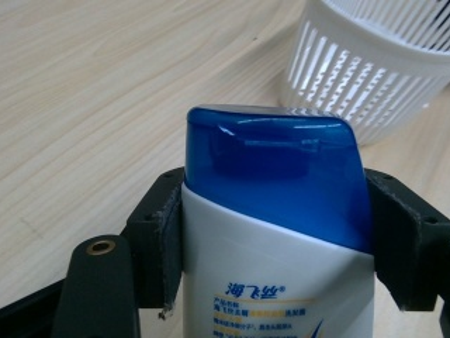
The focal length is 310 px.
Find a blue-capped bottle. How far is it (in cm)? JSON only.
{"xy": [279, 258], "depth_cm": 7.4}
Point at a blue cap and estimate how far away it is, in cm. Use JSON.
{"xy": [273, 162], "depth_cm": 7.6}
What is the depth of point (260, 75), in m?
0.283
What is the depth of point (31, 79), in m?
0.234
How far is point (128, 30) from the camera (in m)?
0.283
